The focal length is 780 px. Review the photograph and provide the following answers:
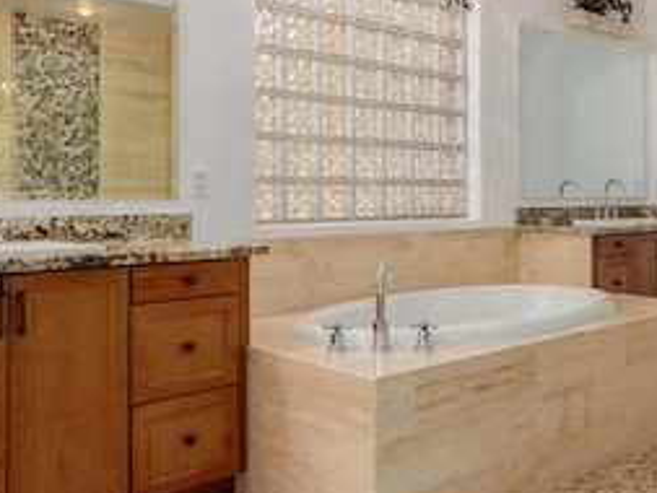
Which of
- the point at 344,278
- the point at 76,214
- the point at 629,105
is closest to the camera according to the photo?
the point at 76,214

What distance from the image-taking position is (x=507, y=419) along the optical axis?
2514 millimetres

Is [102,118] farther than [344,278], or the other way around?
[344,278]

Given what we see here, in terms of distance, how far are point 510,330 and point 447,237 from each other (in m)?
1.31

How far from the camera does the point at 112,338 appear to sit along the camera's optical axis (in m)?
2.42

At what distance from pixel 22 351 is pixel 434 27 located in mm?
2546

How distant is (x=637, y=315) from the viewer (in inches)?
123

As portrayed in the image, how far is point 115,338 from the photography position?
2.42 meters

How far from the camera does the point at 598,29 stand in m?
4.58

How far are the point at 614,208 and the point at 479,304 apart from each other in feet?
5.46

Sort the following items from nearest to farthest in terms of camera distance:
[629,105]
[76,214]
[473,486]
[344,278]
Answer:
[473,486]
[76,214]
[344,278]
[629,105]

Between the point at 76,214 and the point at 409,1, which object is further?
the point at 409,1

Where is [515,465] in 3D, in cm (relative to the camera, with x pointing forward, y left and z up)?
(254, -63, -72)

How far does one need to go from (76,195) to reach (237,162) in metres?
0.61

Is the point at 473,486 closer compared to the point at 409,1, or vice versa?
the point at 473,486

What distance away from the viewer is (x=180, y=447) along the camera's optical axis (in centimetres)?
256

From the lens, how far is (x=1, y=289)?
2221mm

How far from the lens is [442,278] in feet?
12.8

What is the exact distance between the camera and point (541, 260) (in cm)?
416

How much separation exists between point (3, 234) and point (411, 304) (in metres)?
1.62

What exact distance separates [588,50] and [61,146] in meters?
3.20

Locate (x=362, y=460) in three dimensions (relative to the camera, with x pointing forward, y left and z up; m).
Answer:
(2.22, -0.11, -0.59)

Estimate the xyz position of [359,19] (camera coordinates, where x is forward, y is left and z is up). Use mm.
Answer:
(3614, -161, 1066)
